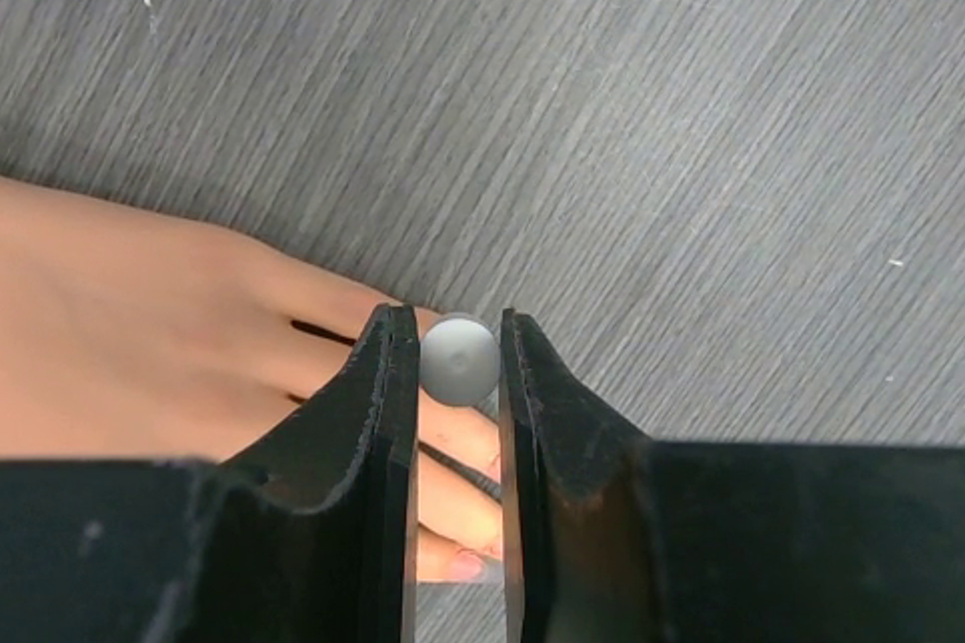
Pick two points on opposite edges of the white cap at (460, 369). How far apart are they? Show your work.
Physical size ~ 1.5 cm
Opposite edges: (460, 315), (460, 405)
Size in the image = 405 - 315 = 90 px
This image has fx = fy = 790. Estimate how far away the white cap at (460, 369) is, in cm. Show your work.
Depth = focal length * physical size / size in the image = 790 * 1.5 / 90 = 13.2 cm
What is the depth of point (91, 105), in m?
0.193
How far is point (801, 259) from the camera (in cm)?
20.4
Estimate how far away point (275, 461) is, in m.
0.077
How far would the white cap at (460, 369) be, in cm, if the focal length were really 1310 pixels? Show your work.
Depth = focal length * physical size / size in the image = 1310 * 1.5 / 90 = 21.8 cm
